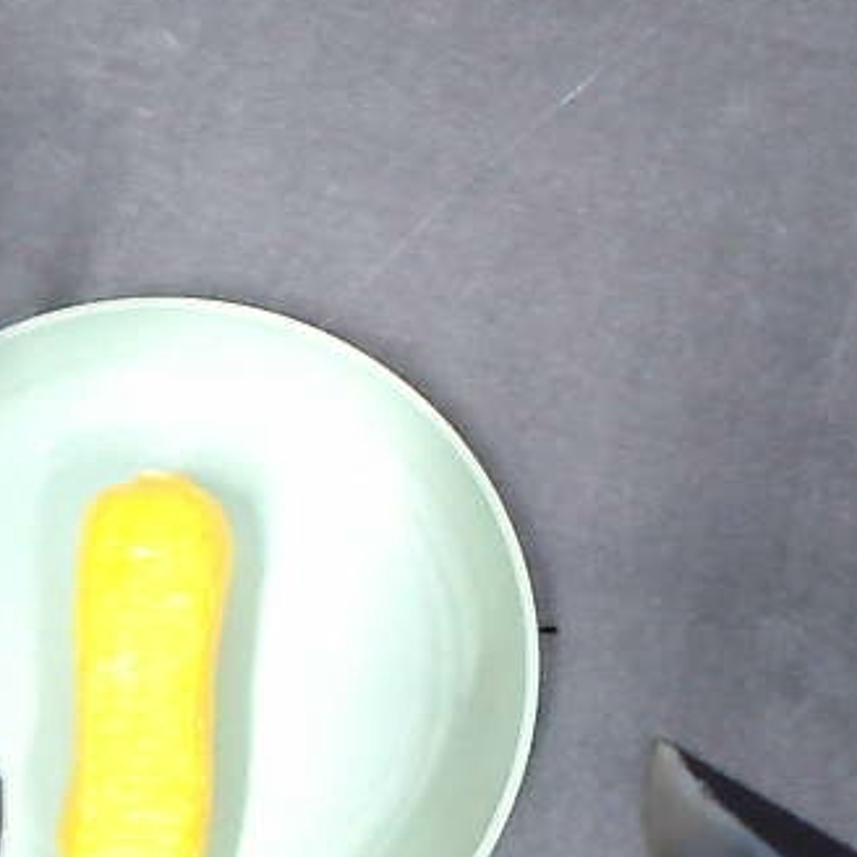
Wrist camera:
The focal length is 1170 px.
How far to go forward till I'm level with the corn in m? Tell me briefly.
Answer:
0.132 m in the pointing direction.
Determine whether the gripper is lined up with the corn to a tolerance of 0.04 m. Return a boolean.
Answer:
False
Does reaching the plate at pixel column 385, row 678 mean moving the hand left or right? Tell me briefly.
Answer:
Should be right.
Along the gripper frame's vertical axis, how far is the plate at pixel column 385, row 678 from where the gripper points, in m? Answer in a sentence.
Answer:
The gripper should go 0.080 m down.
